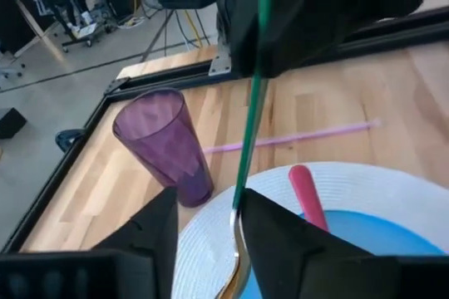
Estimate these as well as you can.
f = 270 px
Q: Would the pink-handled utensil @ <307, 198> survive a crop that discards everything to the left of the gripper?
a) yes
b) no
A: a
Q: In 'the pink-handled utensil @ <307, 198> is ___ the camera than the thin pink straw @ <293, 138>', which phrase, closer to or farther from, would make the sentence right?
a) closer to
b) farther from
A: a
